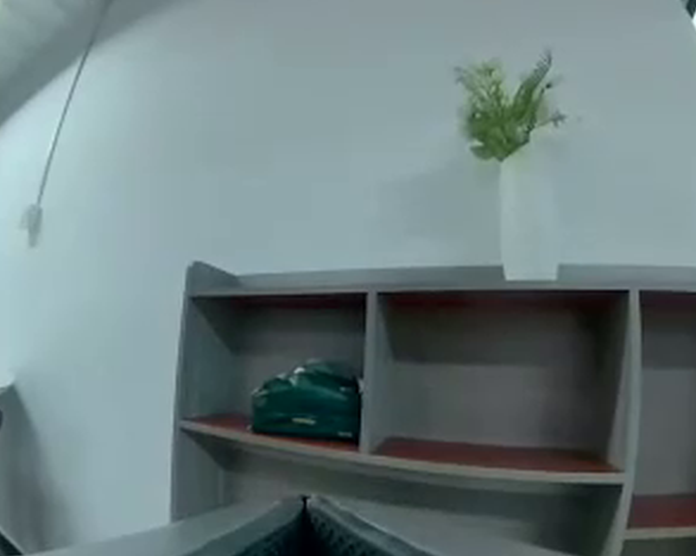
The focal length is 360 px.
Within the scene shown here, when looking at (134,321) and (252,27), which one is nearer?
(134,321)

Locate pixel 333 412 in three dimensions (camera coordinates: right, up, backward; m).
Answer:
(-0.018, -0.181, -0.463)

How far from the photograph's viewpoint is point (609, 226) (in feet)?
1.623

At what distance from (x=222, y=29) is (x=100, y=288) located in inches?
32.10

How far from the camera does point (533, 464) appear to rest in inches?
14.59

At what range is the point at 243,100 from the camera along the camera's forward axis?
0.804 metres

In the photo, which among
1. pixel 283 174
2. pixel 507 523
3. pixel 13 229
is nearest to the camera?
pixel 507 523

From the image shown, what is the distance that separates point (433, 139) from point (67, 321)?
41.81 inches

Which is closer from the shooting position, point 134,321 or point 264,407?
point 264,407

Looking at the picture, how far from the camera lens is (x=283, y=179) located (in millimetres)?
706

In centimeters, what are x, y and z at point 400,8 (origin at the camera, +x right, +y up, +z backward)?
(12.5, 60.5, -72.4)

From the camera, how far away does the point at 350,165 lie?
665 millimetres

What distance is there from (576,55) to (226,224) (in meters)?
0.757

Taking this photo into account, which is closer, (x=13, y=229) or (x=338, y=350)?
(x=338, y=350)

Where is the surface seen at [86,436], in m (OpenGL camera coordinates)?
(-0.693, -0.408, -0.751)

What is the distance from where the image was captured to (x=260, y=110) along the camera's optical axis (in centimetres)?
77.6

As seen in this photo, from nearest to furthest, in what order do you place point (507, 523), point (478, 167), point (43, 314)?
1. point (507, 523)
2. point (478, 167)
3. point (43, 314)

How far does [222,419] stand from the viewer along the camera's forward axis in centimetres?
54.2

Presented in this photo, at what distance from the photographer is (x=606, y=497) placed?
341mm

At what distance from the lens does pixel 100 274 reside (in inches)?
33.41

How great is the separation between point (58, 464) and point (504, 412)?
1171 millimetres

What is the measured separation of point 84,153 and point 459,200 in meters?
1.211

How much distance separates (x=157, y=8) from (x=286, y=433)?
1560mm
